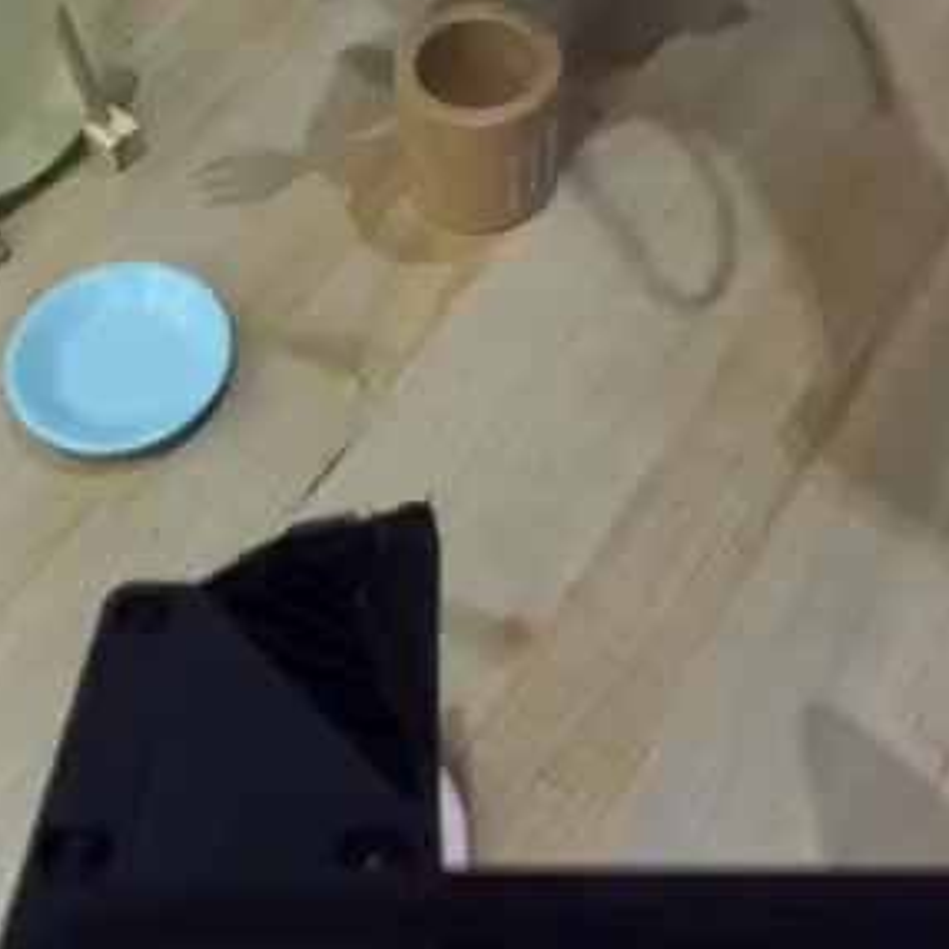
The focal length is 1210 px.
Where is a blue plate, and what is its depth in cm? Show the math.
Pixel: (114, 363)
Edges: (8, 358), (230, 358)
Span in the image = 230 - 8 = 222 px
Actual span ≈ 7.8 cm
Distance from the camera = focal length · actual span / span in the image = 1210 · 7.8 / 222 = 42.5 cm
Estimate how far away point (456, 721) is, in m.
0.36
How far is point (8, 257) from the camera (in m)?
0.46
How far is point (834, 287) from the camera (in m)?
0.44
